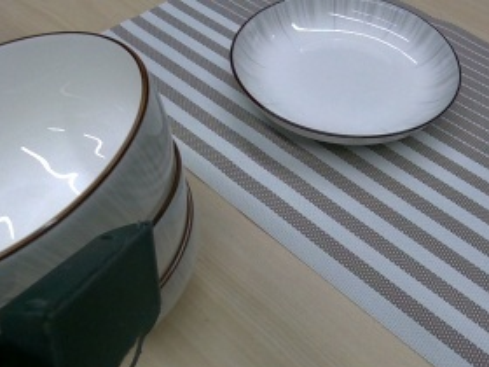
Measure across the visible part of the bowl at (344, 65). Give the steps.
Actual size ≈ 17.6 cm
Opposite edges: (234, 72), (460, 72)
Size in pixels = 460 - 234 = 226 px
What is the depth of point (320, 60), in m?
0.336
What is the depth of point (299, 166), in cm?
27.8
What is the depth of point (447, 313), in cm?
22.4
